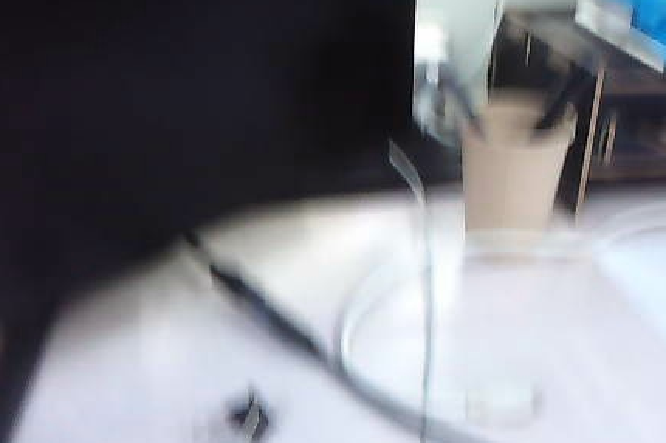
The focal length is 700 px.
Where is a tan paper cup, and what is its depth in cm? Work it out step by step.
Location: (511, 171)
Endpoints: (463, 160), (562, 162)
Size in pixels = √((562 − 463)² + (162 − 160)²) = 99 px
Actual size ≈ 6.2 cm
Distance from the camera = focal length × actual size ÷ size in pixels = 700 × 6.2 ÷ 99 = 43.8 cm
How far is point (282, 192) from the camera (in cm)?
44.2
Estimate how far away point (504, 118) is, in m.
0.482
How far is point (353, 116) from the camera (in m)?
0.467
